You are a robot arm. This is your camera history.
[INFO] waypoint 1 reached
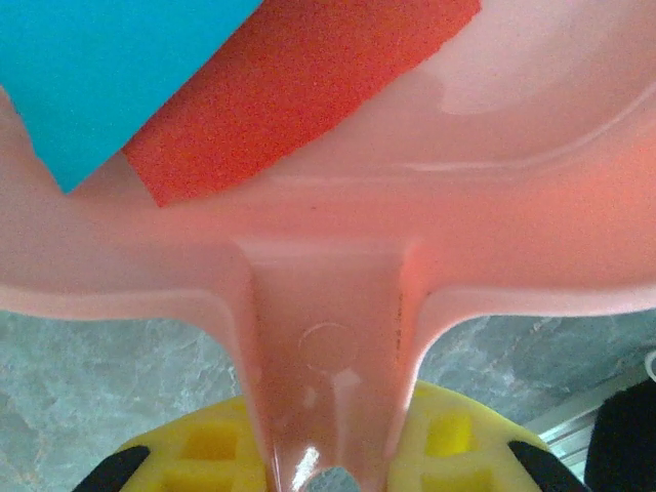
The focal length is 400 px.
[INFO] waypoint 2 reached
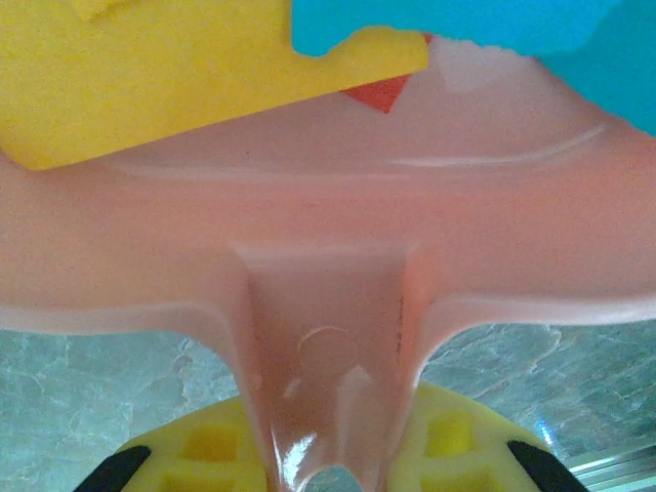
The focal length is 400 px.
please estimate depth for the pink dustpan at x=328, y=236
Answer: 6.2 cm
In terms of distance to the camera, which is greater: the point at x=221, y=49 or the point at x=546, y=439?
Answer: the point at x=546, y=439
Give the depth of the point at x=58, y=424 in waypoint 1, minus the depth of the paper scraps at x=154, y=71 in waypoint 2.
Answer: 9.8 cm
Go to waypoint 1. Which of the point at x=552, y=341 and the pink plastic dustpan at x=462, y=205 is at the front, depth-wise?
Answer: the pink plastic dustpan at x=462, y=205
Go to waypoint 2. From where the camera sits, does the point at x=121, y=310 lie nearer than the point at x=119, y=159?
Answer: yes
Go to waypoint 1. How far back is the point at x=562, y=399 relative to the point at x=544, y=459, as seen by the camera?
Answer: 13.5 cm
